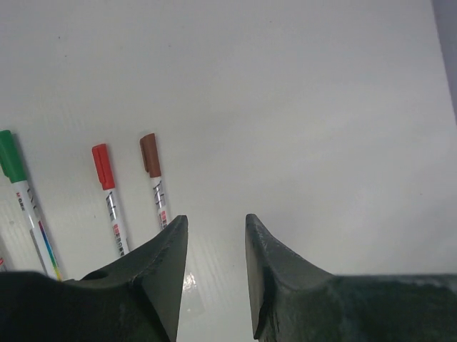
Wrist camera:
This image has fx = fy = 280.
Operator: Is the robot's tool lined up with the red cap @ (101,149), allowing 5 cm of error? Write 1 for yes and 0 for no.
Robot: 0
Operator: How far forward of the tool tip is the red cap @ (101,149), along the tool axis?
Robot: 9.8 cm.
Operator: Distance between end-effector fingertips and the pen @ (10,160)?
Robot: 18.3 cm.
